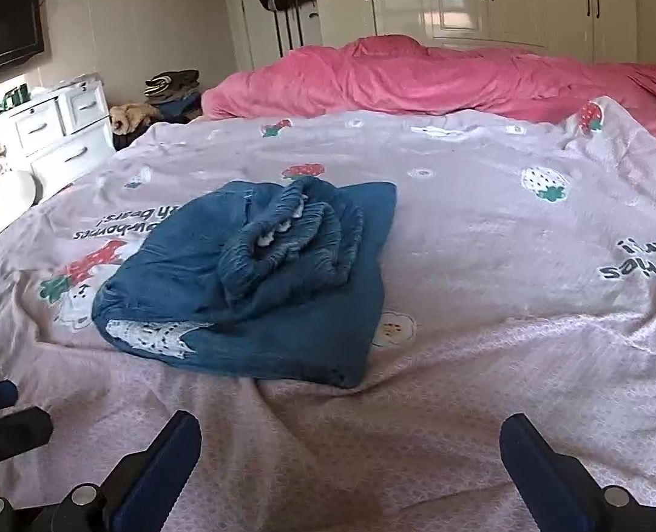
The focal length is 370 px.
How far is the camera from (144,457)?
0.250 ft

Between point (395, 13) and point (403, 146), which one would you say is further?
point (395, 13)

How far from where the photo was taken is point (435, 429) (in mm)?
149

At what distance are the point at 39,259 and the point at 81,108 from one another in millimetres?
1327

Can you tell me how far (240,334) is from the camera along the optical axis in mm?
193

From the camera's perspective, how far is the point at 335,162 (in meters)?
0.490

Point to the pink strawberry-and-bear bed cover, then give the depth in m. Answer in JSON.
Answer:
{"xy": [536, 291], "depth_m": 0.229}

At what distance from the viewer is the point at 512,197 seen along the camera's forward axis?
35.6cm

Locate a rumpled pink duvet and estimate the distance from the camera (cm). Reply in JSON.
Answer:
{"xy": [475, 79], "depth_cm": 70.9}

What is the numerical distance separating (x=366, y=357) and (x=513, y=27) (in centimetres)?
281.4

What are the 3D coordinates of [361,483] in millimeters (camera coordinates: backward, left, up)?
(-129, -12, -86)

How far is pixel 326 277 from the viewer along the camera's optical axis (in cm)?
22.1

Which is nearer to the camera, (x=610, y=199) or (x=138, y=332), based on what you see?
(x=138, y=332)

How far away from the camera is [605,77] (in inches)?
27.01

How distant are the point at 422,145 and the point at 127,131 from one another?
5.068 feet

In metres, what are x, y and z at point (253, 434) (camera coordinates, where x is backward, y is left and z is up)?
(-0.154, 0.035, -0.076)

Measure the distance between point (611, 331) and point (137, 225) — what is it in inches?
18.75

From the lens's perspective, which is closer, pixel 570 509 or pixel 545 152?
pixel 570 509

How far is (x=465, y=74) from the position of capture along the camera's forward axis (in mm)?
721
